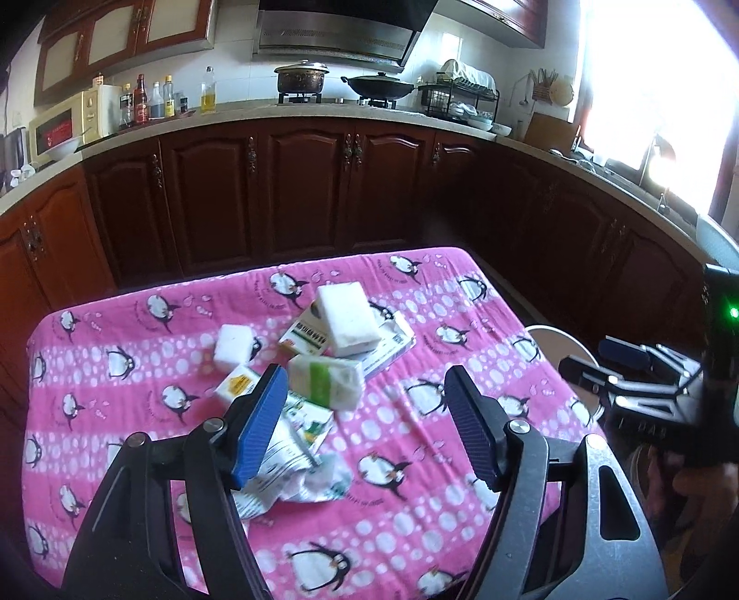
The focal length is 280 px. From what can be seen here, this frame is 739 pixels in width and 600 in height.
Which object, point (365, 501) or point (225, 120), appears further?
point (225, 120)

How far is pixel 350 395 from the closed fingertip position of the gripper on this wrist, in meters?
0.168

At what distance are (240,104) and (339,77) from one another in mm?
576

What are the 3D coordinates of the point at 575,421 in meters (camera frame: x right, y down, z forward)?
(0.291, 0.167, 0.289)

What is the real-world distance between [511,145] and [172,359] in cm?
160.7

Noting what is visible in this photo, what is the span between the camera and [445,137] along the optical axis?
3.928 feet

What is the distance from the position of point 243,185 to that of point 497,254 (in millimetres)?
1352

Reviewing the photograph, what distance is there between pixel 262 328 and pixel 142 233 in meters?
1.060

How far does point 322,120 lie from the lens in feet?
3.180

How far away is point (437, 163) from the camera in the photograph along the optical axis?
128.0 centimetres

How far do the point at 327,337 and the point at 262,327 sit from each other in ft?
0.328

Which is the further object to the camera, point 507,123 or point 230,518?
point 507,123

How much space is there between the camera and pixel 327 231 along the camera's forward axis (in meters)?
1.326

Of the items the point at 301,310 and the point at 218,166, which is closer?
the point at 301,310

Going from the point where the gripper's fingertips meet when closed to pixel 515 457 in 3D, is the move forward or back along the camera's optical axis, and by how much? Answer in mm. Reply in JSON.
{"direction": "back", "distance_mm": 66}

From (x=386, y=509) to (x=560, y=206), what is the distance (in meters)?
1.341

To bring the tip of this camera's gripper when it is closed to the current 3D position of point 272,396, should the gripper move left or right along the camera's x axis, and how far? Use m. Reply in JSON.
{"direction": "left", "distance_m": 0.034}

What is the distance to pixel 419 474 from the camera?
24.8 centimetres

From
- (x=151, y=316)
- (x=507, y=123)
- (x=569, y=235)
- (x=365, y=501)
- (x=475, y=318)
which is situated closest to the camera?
(x=365, y=501)

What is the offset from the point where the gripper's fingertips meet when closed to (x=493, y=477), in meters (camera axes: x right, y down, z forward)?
(0.036, 0.015, -0.068)

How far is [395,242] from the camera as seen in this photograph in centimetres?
152.3

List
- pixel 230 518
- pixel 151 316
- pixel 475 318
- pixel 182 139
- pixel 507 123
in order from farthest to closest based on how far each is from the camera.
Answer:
pixel 507 123, pixel 182 139, pixel 475 318, pixel 151 316, pixel 230 518

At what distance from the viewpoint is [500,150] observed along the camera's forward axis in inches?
49.24

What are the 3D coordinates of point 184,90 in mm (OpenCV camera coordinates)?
(-905, -1060, 910)

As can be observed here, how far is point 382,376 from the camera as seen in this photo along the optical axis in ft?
1.132

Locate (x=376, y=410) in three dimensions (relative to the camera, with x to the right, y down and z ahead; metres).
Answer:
(0.012, 0.124, 0.307)

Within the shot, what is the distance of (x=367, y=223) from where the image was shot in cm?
138.0
